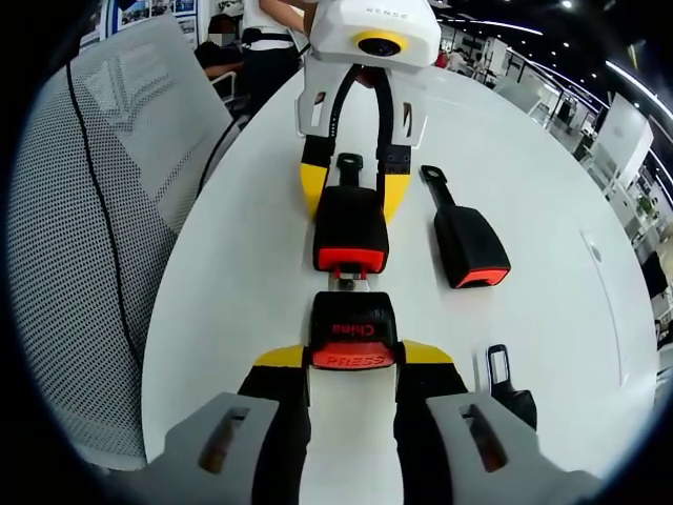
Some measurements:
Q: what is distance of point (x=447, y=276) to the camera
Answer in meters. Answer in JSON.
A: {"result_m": 0.163}
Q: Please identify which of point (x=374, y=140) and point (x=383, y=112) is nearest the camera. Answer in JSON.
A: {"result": "point (x=383, y=112)"}
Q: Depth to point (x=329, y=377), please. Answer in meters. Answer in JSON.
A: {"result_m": 0.120}
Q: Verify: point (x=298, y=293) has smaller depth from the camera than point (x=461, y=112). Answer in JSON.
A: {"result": true}
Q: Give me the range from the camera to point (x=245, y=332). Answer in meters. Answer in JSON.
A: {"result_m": 0.130}
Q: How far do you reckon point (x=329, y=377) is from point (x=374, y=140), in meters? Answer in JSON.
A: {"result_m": 0.281}
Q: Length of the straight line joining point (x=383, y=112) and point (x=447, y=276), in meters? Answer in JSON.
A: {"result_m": 0.139}
